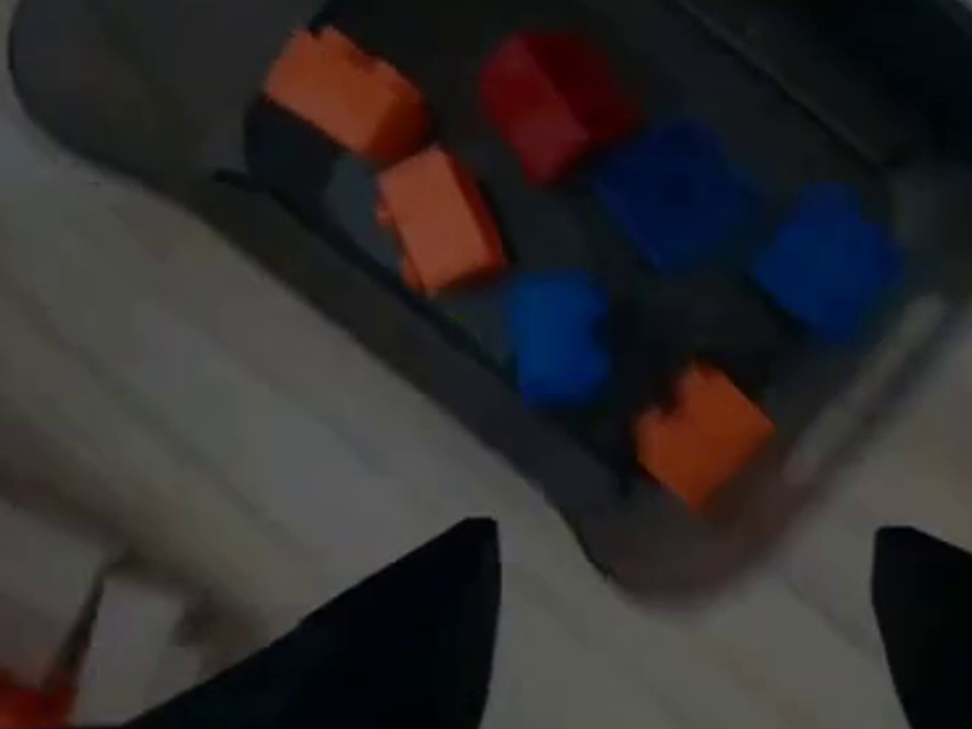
hand lateral shift for the orange brick @ column 334, row 85:
3.3 inches left
fingers-to-orange brick @ column 334, row 85 vertical offset, tool frame:
2.2 inches up
